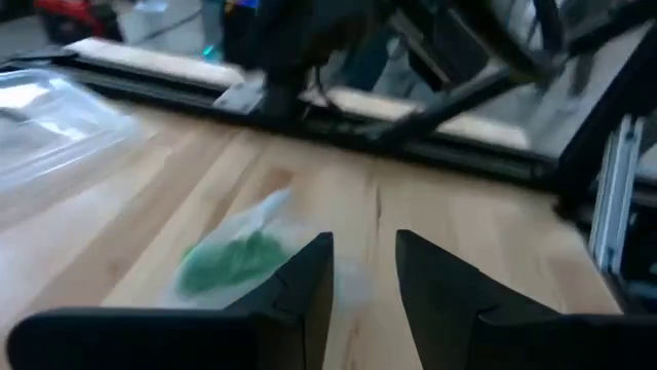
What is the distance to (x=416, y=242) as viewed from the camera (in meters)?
0.093

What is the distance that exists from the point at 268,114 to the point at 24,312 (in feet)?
0.968

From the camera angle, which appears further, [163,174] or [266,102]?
[266,102]

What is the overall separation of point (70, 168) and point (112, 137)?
56mm

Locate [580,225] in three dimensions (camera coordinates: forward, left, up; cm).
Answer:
(36.7, -27.9, -4.2)

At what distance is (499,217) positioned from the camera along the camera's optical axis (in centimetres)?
36.8

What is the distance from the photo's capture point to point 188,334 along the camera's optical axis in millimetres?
34

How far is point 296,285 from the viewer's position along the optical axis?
6.8 cm

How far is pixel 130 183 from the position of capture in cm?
32.5

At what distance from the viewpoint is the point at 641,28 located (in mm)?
295

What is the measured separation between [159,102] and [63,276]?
10.30 inches

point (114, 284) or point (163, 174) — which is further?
point (163, 174)

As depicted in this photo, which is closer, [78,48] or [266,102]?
[266,102]

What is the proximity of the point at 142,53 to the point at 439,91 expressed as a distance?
0.543m

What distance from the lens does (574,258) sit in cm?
33.4

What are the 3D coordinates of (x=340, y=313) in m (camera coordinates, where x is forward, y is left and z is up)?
(0.253, -0.007, -0.096)

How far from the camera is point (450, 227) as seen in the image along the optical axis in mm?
344
